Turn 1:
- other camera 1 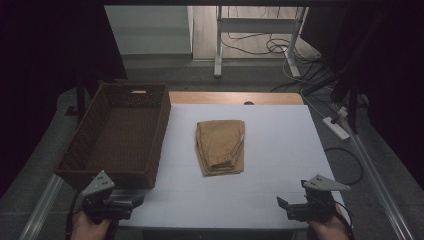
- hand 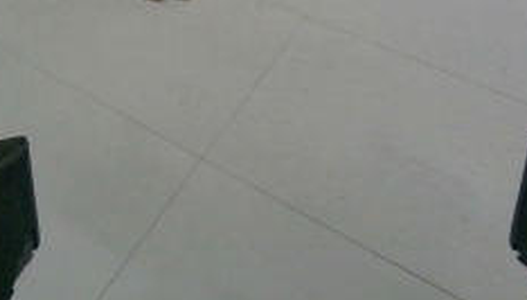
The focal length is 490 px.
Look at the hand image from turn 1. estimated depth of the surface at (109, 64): 9.1 inches.
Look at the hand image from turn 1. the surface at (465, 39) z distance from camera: 9.4 inches.
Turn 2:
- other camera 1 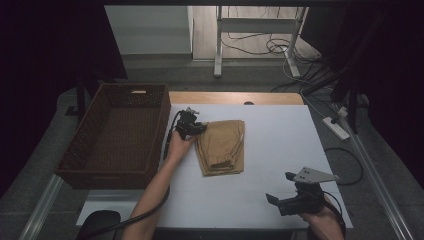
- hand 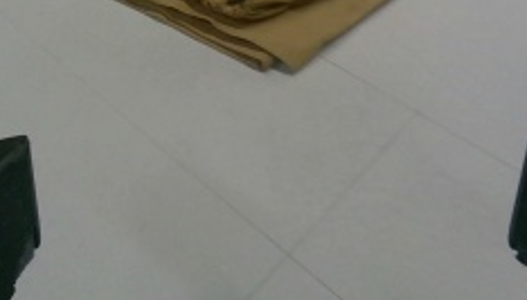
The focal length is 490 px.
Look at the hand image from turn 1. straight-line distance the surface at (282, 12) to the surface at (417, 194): 4.4 inches.
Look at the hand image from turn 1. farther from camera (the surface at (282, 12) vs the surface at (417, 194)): The surface at (282, 12).
